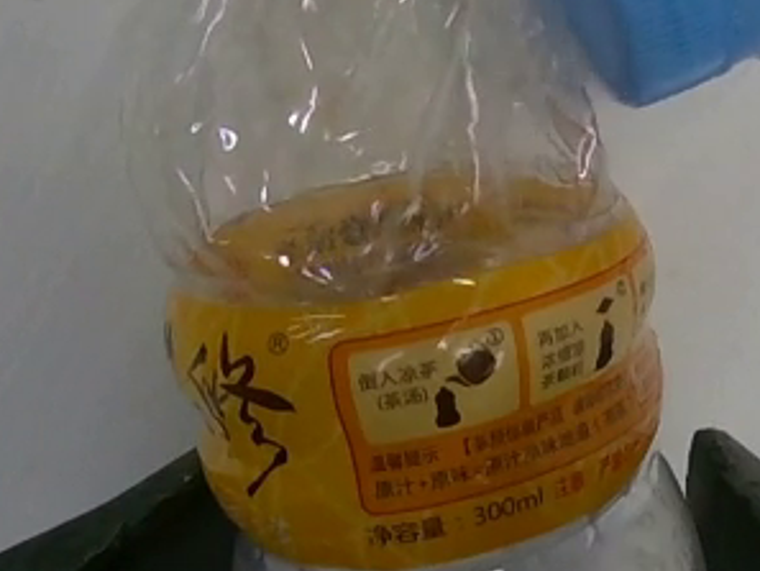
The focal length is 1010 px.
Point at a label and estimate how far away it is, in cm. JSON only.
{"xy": [433, 423], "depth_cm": 9.4}
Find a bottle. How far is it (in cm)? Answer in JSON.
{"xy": [410, 346], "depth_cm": 9.1}
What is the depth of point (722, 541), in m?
0.122
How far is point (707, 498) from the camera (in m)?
0.132
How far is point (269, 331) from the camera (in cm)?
9.3
